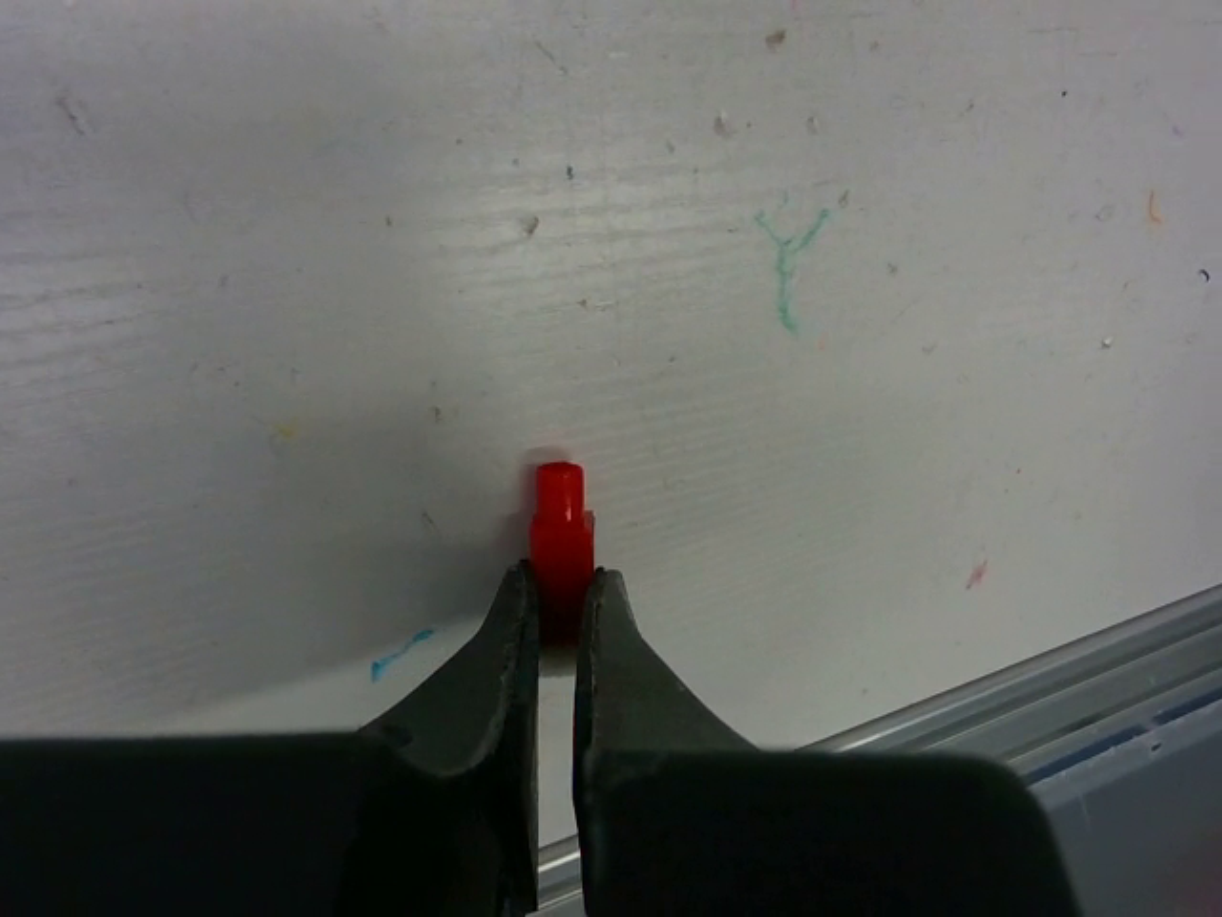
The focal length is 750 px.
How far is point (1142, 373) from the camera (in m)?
0.199
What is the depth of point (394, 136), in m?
0.109
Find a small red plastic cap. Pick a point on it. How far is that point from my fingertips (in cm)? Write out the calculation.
Where the fingertips would meet: at (581, 587), depth ≈ 14.8 cm
Small red plastic cap: at (558, 512), depth ≈ 14.2 cm
Ahead = object depth - fingertip depth = 14.2 - 14.8 = -0.6 cm
Right of the fingertips ≈ -0.4 cm
Down from the fingertips ≈ -1.5 cm
Distance = √(ahead² + right² + down²) = √((-0.6)² + (-0.4)² + (-1.5)²) = 1.7 cm
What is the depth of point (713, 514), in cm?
16.7
